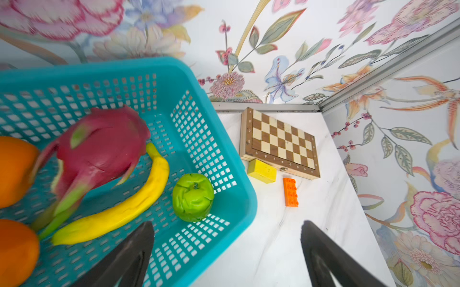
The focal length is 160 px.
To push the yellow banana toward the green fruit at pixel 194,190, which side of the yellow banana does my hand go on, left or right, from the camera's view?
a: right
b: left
b
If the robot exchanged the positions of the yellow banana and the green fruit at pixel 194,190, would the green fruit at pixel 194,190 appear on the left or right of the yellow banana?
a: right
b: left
b
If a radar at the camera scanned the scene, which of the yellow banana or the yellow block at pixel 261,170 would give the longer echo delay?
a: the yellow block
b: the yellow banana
a
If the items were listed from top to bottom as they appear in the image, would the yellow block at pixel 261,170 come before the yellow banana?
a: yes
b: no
a
